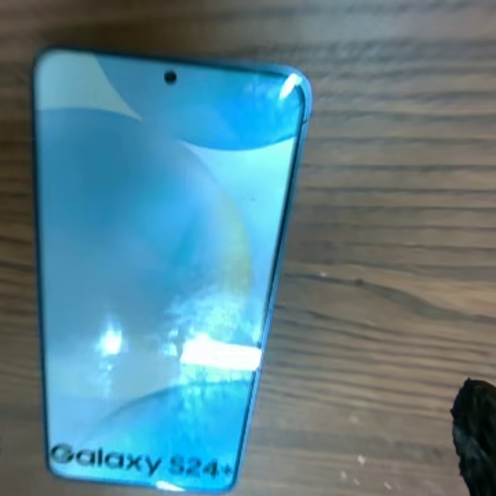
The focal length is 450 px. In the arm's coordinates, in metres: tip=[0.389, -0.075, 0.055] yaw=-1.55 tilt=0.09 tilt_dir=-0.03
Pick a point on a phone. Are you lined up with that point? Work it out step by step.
Phone: at (170, 135)
Going straight down, the gripper lands at: (205, 300)
Error right in the image ≈ -0.010 m
Error up in the image ≈ 0.050 m
Image right, in the arm's axes = (cos(yaw), sin(yaw)) = (cos(-1.55), sin(-1.55)) = (0.021, -1.000)
Image up, in the arm's axes = (-sin(yaw), cos(yaw)) = (1.000, 0.021)
Move = error right × image right + error up × image up = -0.010 × (0.021, -1.000) + 0.050 × (1.000, 0.021) = (0.050, 0.011) m
Goal = tip + move = (0.389, -0.075) + (0.050, 0.011) = (0.439, -0.064) m
Length of the move = √(0.050² + 0.011²) = 0.051 m
Lined up (within 0.02 m)? 0.051 ≥ 0.02, so no
